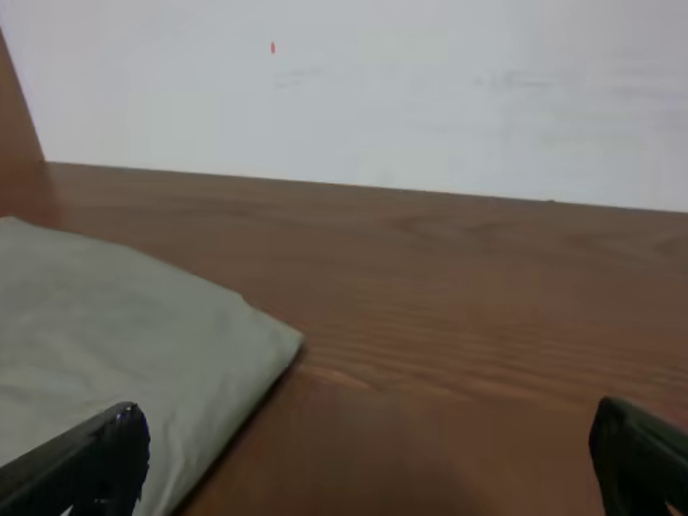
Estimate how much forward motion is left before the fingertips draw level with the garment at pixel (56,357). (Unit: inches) around 5.2 inches
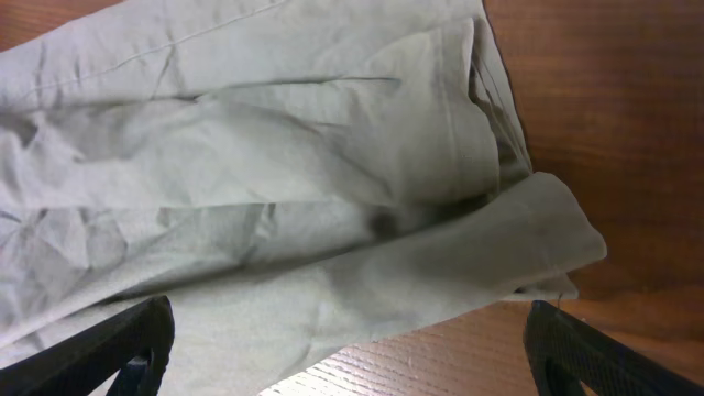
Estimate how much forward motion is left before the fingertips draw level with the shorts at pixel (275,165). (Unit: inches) around 5.0 inches
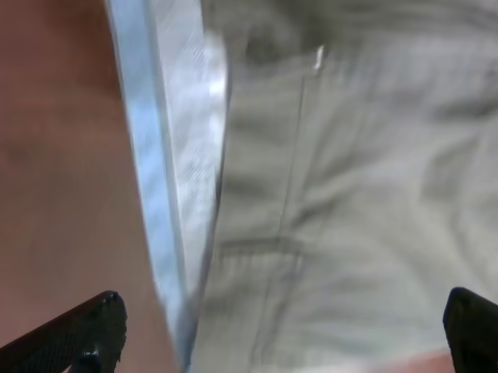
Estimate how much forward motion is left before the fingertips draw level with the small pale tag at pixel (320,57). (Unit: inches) around 4.5 inches
